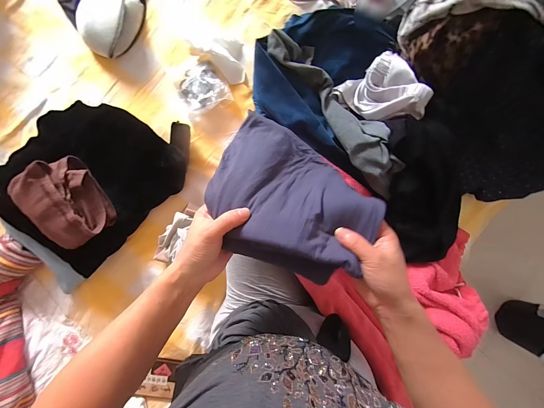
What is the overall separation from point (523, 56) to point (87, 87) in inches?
32.85

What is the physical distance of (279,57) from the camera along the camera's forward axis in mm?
470

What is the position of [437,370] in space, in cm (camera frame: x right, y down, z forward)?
(19.4, 19.4, 28.9)

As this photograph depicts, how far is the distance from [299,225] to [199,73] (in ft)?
1.442

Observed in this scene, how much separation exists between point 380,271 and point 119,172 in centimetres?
50.2

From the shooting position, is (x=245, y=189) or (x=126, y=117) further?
(x=126, y=117)

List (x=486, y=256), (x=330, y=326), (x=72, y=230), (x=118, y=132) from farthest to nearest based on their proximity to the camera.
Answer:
1. (x=486, y=256)
2. (x=118, y=132)
3. (x=72, y=230)
4. (x=330, y=326)

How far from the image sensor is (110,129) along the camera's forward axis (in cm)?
48.8

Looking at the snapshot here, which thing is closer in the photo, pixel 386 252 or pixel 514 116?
pixel 386 252

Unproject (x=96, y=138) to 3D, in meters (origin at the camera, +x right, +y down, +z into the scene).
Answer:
(-0.341, -0.127, 0.481)

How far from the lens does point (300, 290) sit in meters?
0.431

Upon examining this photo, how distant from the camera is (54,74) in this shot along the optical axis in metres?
0.558

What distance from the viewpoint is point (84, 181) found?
0.456 meters

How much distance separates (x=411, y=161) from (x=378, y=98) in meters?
0.144

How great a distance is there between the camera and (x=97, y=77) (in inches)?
21.65

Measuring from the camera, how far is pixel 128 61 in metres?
0.559

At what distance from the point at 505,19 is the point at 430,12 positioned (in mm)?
108

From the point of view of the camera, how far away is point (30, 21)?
0.559 meters

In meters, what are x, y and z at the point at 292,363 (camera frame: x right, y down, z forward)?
(0.023, 0.179, 0.277)

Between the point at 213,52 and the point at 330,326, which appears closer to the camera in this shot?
the point at 330,326

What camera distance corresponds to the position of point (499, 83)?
17.13 inches

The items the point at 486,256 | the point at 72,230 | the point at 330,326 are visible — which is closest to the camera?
the point at 330,326

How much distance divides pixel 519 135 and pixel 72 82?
936 mm
